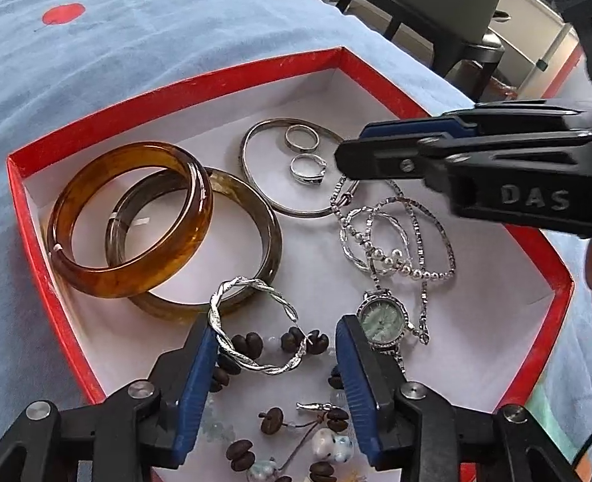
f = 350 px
I need to know: is the spot at pixel (x=436, y=366) over 10 cm from the camera? Write 1 for yes and 0 for no.
1
Need to know the nearer one: the spot at pixel (x=294, y=181) or the spot at pixel (x=203, y=436).
Checking the spot at pixel (x=294, y=181) against the spot at pixel (x=203, y=436), the one with less depth is the spot at pixel (x=203, y=436).
How far from the camera would you say the spot at pixel (x=299, y=389) is?
The spot at pixel (x=299, y=389) has a depth from the camera of 12.8 cm.
Less than 10 cm from the camera: is that where the spot at pixel (x=235, y=143) is? Write 1 for yes and 0 for no.
0
I'd like the distance from the camera to the spot at pixel (x=64, y=289).
From the viewpoint of this photo, the spot at pixel (x=64, y=289) is 11.6 cm away.
What is the distance between the camera and the spot at pixel (x=17, y=169)?
The distance from the camera to the spot at pixel (x=17, y=169) is 11.3 cm.
